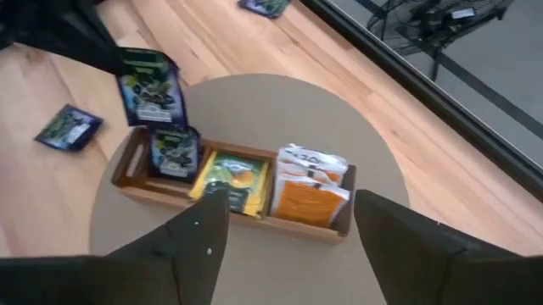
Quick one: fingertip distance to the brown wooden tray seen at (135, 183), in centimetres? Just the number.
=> 25.1
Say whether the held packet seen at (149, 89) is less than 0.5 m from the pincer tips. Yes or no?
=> yes
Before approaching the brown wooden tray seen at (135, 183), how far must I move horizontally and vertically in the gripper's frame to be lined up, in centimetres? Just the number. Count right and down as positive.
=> [-15.9, 8.1]
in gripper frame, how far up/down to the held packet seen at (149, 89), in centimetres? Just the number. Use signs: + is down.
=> -2.4
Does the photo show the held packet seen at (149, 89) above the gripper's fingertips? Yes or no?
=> yes
